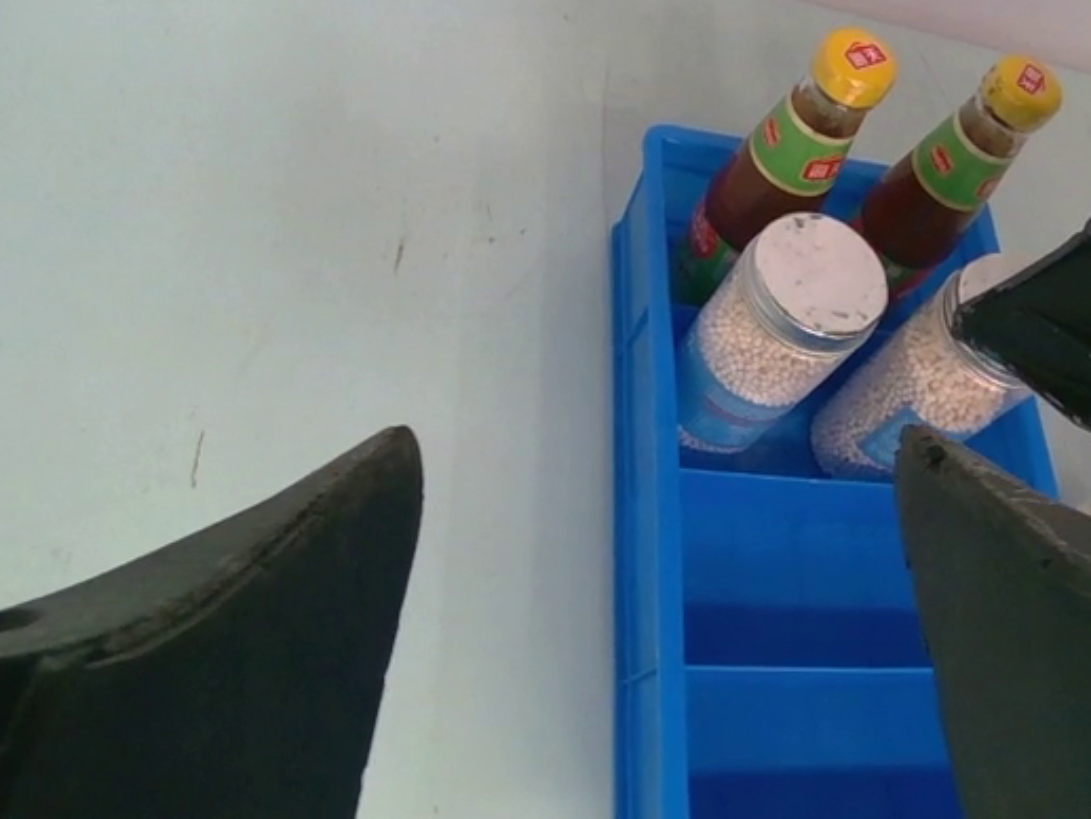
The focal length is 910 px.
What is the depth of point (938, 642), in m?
0.131
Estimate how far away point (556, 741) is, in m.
0.388
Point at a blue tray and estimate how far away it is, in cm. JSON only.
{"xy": [777, 748], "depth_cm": 41.1}
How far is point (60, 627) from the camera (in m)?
0.071
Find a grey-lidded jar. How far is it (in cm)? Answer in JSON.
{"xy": [796, 307], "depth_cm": 33.8}
